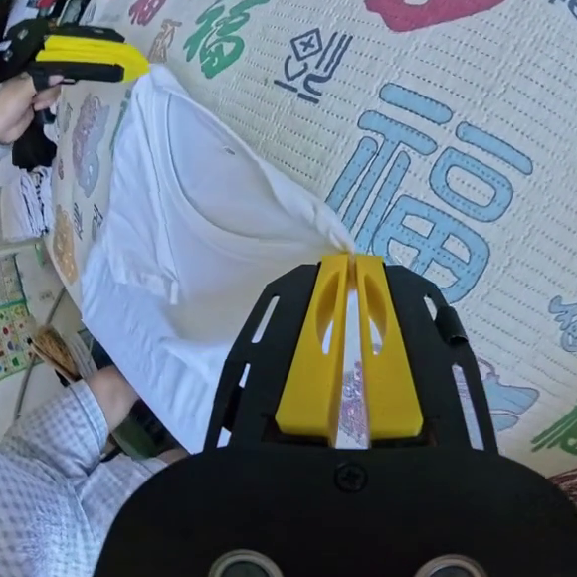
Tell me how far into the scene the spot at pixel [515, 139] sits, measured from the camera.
Relative to the camera, the spot at pixel [515, 139] sits at a depth of 0.131 metres.

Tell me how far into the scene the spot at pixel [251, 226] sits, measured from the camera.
Relative to the camera, the spot at pixel [251, 226] sits at a depth of 0.264 metres.

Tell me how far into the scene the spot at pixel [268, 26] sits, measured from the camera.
Relative to the camera, the spot at pixel [268, 26] sits at a depth of 0.193 metres.

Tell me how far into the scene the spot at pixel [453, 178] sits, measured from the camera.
Relative to the camera, the spot at pixel [453, 178] sits at a depth of 0.163 metres.

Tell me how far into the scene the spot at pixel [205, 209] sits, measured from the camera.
Relative to the camera, the spot at pixel [205, 209] sits at a depth of 0.290 metres.

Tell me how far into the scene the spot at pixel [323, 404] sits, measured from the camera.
Relative to the camera, the spot at pixel [323, 404] sits at a depth of 0.066 metres.

